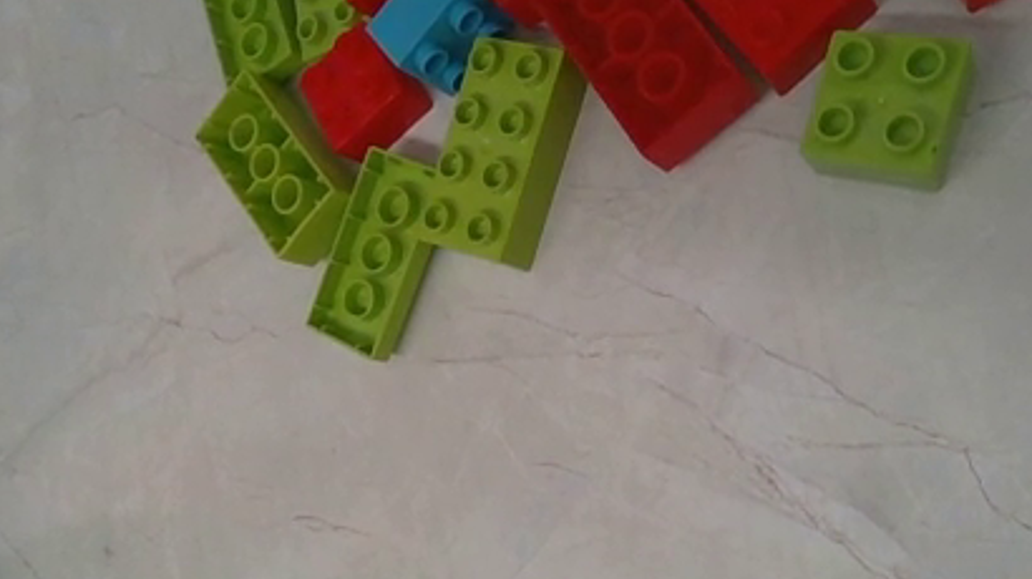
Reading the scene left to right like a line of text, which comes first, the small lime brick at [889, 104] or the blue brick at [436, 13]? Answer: The blue brick.
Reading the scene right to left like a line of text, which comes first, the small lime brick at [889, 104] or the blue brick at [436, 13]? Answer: The small lime brick.
